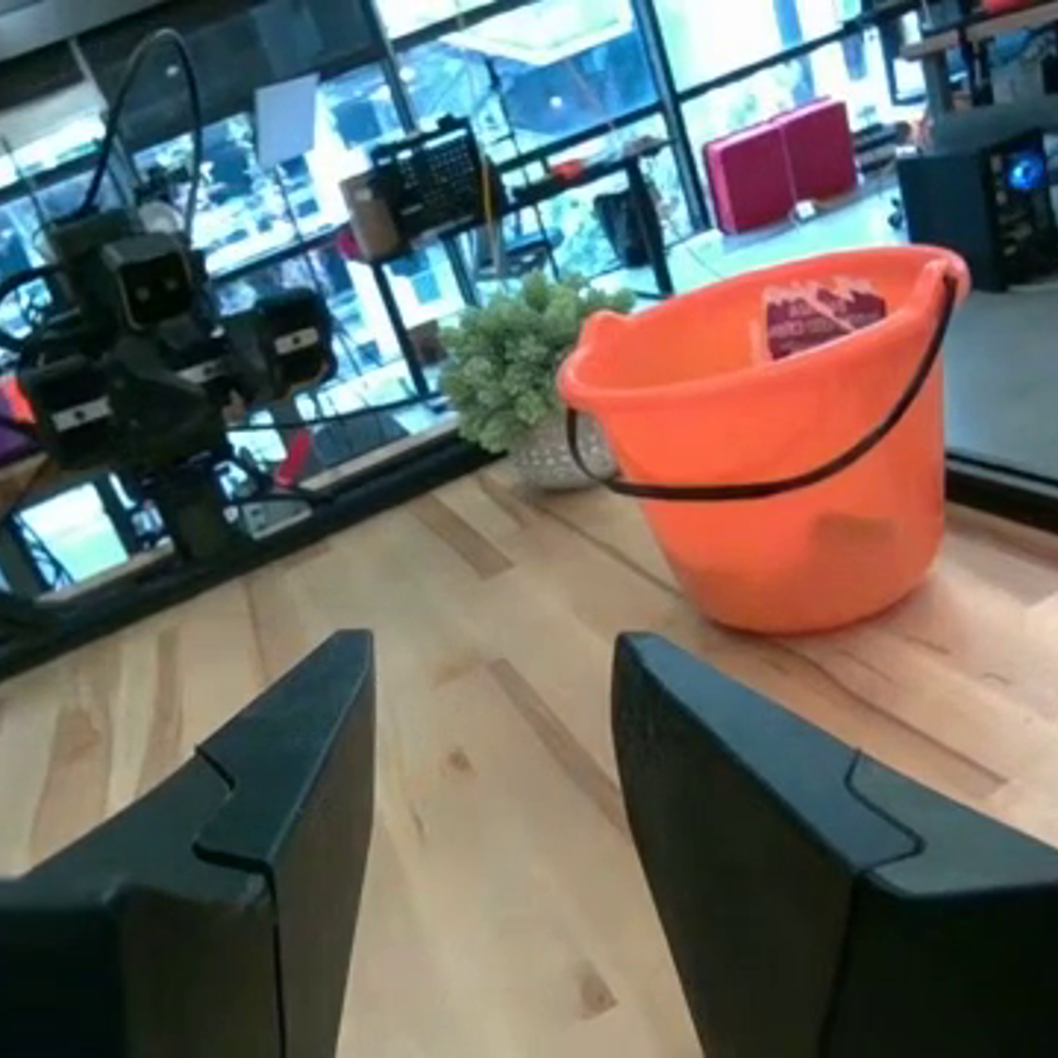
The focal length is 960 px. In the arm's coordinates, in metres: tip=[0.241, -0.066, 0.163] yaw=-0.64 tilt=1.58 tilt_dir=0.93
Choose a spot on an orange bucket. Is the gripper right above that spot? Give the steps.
Orange bucket: pixel (774, 439)
Going straight down, the gripper lands: below the picture
Gap right in the picture ≈ 0.094 m
Gap up in the picture ≈ 0.240 m
Picture right, in the arm's axes = (cos(yaw), sin(yaw)) = (cos(-0.64), sin(-0.64)) = (0.802, -0.597)
Picture up, in the arm's axes = (-sin(yaw), cos(yaw)) = (0.597, 0.802)
Move = gap right · picture right + gap up · picture up = 0.094 · (0.802, -0.597) + 0.240 · (0.597, 0.802) = (0.219, 0.136) m
Goal = tip + move = (0.241, -0.066) + (0.219, 0.136) = (0.460, 0.070) m
Length of the move = √(0.219² + 0.136²) = 0.258 m
Lined up (within 0.02 m)? 0.258 ≥ 0.02, so no
